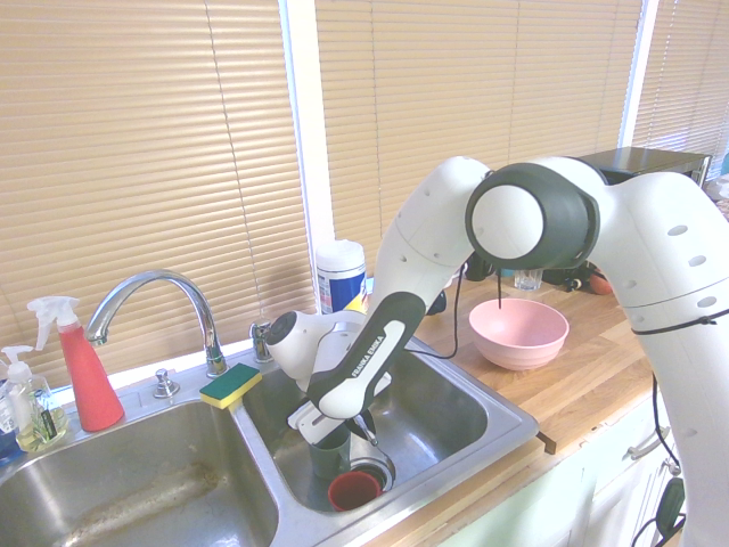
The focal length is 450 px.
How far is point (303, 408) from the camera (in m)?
0.826
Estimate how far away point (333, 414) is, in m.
0.659
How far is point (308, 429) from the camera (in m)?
0.831
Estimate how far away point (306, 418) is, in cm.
82.0
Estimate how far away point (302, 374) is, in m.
0.752
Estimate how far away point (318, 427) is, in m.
0.841
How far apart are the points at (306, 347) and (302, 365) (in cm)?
3.4
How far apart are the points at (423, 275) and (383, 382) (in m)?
0.379
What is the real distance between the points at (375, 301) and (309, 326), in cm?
18.5
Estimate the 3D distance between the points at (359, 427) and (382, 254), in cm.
46.1
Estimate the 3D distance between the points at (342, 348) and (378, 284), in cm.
15.8
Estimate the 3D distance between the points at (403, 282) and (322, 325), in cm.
21.5
